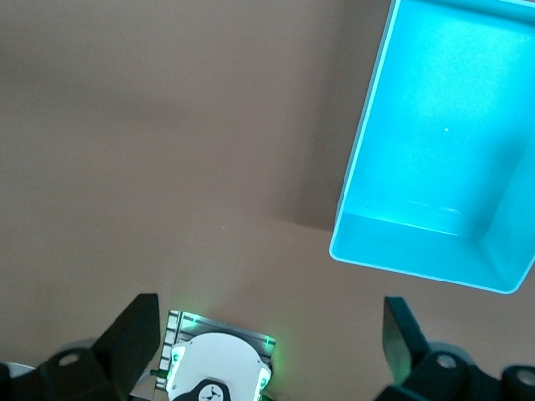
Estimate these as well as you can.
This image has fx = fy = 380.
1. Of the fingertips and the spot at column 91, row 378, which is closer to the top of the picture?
The fingertips
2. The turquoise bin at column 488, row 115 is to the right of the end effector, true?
Yes
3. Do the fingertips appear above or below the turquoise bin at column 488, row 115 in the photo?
Below
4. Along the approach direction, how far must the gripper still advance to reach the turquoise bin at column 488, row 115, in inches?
13.1 inches
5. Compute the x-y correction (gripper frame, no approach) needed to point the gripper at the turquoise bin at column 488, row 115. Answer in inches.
Right by 10.0 inches / up by 3.4 inches
